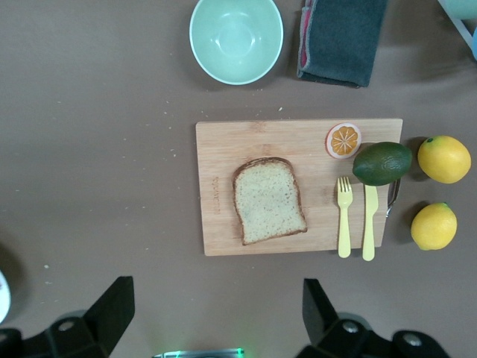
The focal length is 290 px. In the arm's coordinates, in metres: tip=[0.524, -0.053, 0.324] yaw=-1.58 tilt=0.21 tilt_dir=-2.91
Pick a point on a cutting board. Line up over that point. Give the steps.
Cutting board: at (227, 145)
Spot straight below the gripper: (221, 156)
Offset right in the image ≈ 0.010 m
Offset up in the image ≈ 0.019 m
Image right, in the arm's axes = (cos(yaw), sin(yaw)) = (cos(-1.58), sin(-1.58)) = (-0.009, -1.000)
Image up, in the arm's axes = (-sin(yaw), cos(yaw)) = (1.000, -0.009)
Move = offset right * image right + offset up * image up = 0.010 * (-0.009, -1.000) + 0.019 * (1.000, -0.009) = (0.019, -0.010) m
New position = tip + move = (0.524, -0.053) + (0.019, -0.010) = (0.543, -0.063) m
Distance to move = sqrt(0.019^2 + (-0.010)^2) = 0.021 m
Lined up already (within 0.02 m)? 0.021 >= 0.02, so no
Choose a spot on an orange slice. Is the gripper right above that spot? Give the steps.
Orange slice: at (343, 137)
Spot straight below the gripper: (221, 156)
Offset right in the image ≈ 0.194 m
Offset up in the image ≈ 0.028 m
Image right, in the arm's axes = (cos(yaw), sin(yaw)) = (cos(-1.58), sin(-1.58)) = (-0.009, -1.000)
Image up, in the arm's axes = (-sin(yaw), cos(yaw)) = (1.000, -0.009)
Move = offset right * image right + offset up * image up = 0.194 * (-0.009, -1.000) + 0.028 * (1.000, -0.009) = (0.026, -0.194) m
New position = tip + move = (0.524, -0.053) + (0.026, -0.194) = (0.550, -0.247) m
Distance to move = sqrt(0.026^2 + (-0.194)^2) = 0.196 m
Lined up (within 0.02 m)? 0.196 >= 0.02, so no
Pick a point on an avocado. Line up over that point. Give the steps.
Avocado: at (383, 162)
Spot straight below the gripper: (221, 156)
Offset right in the image ≈ 0.235 m
Offset up in the image ≈ 0.000 m
Image right, in the arm's axes = (cos(yaw), sin(yaw)) = (cos(-1.58), sin(-1.58)) = (-0.009, -1.000)
Image up, in the arm's axes = (-sin(yaw), cos(yaw)) = (1.000, -0.009)
Move = offset right * image right + offset up * image up = 0.235 * (-0.009, -1.000) + 0.000 * (1.000, -0.009) = (-0.002, -0.235) m
New position = tip + move = (0.524, -0.053) + (-0.002, -0.235) = (0.522, -0.288) m
Distance to move = sqrt((-0.002)^2 + (-0.235)^2) = 0.235 m
Lined up already (within 0.02 m)? 0.235 >= 0.02, so no
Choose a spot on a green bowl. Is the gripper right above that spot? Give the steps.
Green bowl: at (235, 35)
Spot straight below the gripper: (221, 156)
Offset right in the image ≈ 0.025 m
Offset up in the image ≈ 0.175 m
Image right, in the arm's axes = (cos(yaw), sin(yaw)) = (cos(-1.58), sin(-1.58)) = (-0.009, -1.000)
Image up, in the arm's axes = (-sin(yaw), cos(yaw)) = (1.000, -0.009)
Move = offset right * image right + offset up * image up = 0.025 * (-0.009, -1.000) + 0.175 * (1.000, -0.009) = (0.175, -0.027) m
New position = tip + move = (0.524, -0.053) + (0.175, -0.027) = (0.699, -0.080) m
Distance to move = sqrt(0.175^2 + (-0.027)^2) = 0.177 m
Lined up (within 0.02 m)? 0.177 >= 0.02, so no
